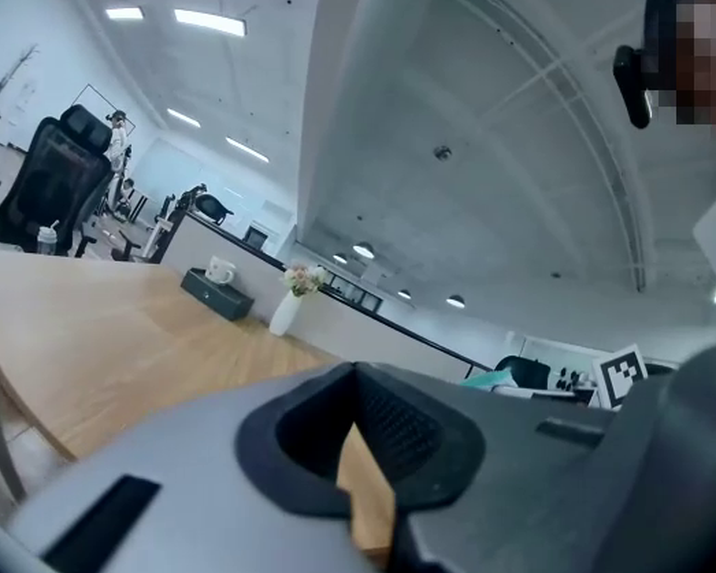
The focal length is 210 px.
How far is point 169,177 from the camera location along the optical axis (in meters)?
3.475

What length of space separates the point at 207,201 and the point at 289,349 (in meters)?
1.169

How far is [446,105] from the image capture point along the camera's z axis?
174.3 cm

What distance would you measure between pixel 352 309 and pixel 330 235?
18.112 ft

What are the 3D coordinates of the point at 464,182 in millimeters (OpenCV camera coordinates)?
(1629, -1531, 2655)

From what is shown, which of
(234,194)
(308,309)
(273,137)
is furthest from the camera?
(234,194)

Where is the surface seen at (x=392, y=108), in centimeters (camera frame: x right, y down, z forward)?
(47.2, -231.9, 209.4)

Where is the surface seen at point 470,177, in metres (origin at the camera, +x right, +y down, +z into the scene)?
(1.651, -1.550, 2.514)

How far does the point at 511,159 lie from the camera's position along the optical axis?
192.4 cm

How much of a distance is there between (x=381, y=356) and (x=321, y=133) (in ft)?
5.856

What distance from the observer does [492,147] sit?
1931mm

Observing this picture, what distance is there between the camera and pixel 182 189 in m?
3.679

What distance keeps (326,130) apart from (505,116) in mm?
1959

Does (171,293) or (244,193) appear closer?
(171,293)

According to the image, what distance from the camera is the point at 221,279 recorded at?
679mm

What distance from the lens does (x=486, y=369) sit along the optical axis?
1.234m

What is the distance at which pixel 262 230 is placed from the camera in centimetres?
473.9

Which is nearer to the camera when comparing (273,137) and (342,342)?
(342,342)

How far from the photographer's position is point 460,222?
3434mm

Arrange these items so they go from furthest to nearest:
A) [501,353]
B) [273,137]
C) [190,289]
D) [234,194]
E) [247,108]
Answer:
[501,353]
[234,194]
[273,137]
[247,108]
[190,289]

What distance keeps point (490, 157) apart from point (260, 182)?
16.354 ft

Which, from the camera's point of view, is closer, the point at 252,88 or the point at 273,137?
the point at 252,88

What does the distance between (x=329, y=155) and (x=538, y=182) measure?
2.729 metres
